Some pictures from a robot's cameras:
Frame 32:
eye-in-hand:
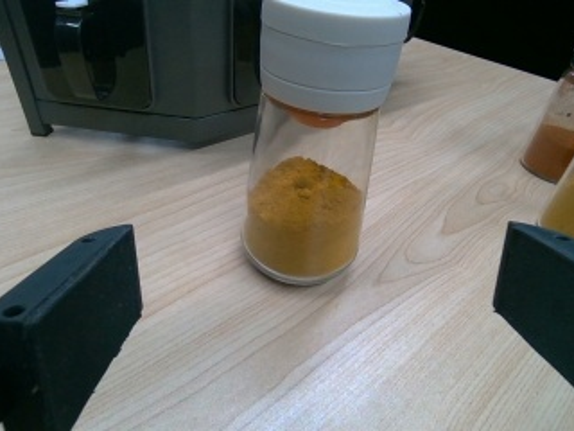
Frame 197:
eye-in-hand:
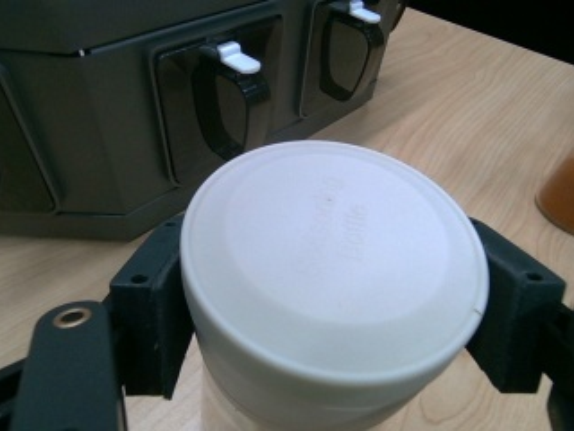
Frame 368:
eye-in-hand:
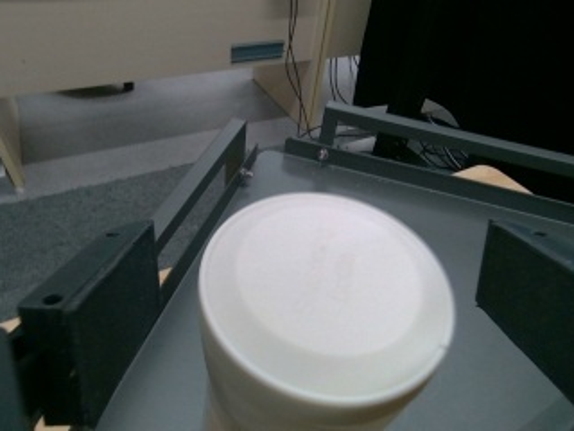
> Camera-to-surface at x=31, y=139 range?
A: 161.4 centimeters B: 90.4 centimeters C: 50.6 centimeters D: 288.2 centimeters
A
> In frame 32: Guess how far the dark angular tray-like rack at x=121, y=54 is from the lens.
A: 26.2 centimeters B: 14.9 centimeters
A
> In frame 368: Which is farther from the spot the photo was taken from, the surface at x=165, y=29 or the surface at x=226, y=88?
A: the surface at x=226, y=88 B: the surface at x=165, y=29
A
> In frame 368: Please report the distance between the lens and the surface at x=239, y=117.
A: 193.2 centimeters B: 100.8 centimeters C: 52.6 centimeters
A
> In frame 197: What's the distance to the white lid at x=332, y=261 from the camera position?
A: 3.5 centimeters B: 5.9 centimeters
B
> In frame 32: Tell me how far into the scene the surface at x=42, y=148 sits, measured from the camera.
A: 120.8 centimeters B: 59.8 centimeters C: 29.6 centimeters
C
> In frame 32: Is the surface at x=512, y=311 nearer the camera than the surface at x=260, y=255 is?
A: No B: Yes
B
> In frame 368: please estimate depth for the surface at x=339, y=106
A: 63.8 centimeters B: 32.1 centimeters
B
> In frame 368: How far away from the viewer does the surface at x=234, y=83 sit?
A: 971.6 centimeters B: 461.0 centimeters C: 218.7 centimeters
C
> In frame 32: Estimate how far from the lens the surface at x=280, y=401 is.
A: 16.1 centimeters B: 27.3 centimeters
A
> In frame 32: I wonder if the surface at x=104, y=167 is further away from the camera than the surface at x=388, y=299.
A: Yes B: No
A
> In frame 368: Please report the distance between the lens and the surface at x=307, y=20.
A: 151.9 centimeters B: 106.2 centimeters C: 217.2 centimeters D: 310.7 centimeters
A
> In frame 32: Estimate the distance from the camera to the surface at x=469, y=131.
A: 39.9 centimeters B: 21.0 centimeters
A
